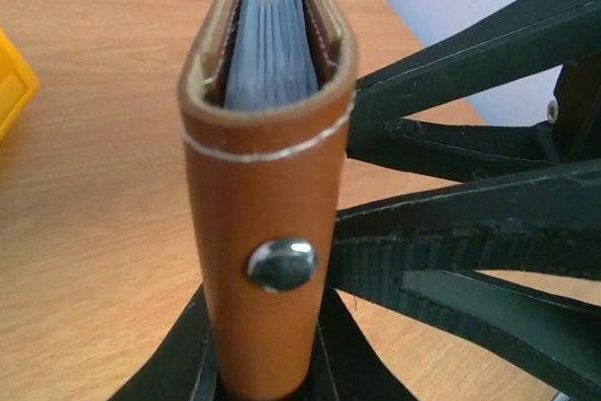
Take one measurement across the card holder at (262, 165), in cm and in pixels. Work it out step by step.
Actual size ≈ 1.5 cm
Edges: (187, 166), (338, 189)
Size in pixels = √((338 - 187)² + (189 - 166)²) = 153 px
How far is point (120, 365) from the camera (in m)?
0.318
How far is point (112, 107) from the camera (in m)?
0.449
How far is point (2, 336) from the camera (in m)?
0.298
